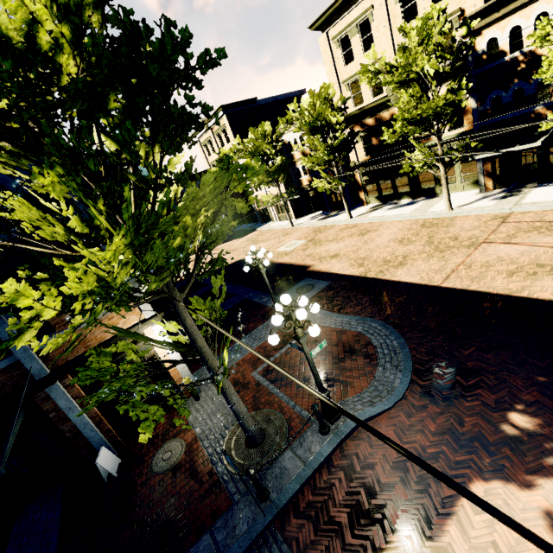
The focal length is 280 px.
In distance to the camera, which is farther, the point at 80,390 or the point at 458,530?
the point at 80,390

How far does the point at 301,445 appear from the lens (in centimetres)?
674

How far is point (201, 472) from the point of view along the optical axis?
7086mm

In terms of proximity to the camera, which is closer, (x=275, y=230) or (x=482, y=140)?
(x=482, y=140)

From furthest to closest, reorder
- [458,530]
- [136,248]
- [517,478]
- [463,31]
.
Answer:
[463,31], [517,478], [458,530], [136,248]

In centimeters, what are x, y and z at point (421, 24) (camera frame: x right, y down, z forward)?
(665, -1157, 1270)

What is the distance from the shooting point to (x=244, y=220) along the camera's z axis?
43719 mm

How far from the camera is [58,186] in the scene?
3.19 meters

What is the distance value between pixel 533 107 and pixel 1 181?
897 inches

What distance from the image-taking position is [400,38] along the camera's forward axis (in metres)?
18.3

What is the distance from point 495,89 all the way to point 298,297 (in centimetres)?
1855

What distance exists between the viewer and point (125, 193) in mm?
2758

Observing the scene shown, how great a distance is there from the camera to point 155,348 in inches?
358

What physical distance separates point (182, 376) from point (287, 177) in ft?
87.7

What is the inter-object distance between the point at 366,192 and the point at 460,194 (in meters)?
8.14

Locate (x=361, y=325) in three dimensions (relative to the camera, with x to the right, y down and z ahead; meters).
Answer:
(3.17, 1.82, 10.30)

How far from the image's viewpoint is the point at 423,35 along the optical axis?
519 inches

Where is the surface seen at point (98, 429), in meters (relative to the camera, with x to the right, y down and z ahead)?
(-5.42, 4.64, 8.41)

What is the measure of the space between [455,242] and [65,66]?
15.4 metres

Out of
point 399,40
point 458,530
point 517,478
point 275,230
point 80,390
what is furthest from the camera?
point 275,230

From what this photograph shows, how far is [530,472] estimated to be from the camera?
490 centimetres

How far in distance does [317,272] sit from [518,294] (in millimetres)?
9244

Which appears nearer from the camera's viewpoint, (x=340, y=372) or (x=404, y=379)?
(x=404, y=379)
